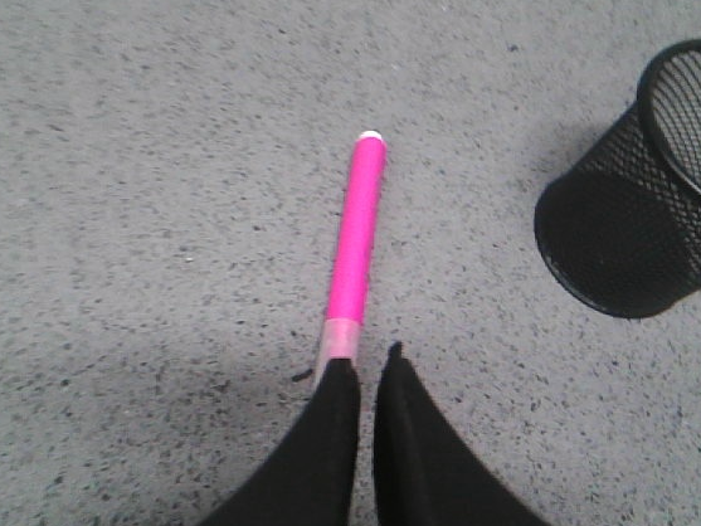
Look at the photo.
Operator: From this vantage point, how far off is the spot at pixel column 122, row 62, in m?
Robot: around 0.297 meters
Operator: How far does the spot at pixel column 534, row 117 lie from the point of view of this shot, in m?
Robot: around 0.333 meters
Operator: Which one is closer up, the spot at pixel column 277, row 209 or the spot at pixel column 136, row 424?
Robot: the spot at pixel column 136, row 424
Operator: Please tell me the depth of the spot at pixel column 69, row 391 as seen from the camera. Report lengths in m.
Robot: around 0.236 meters
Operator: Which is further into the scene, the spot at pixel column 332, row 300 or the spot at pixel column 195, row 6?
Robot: the spot at pixel column 195, row 6
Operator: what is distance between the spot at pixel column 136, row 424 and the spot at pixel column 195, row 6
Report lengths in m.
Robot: around 0.208 meters
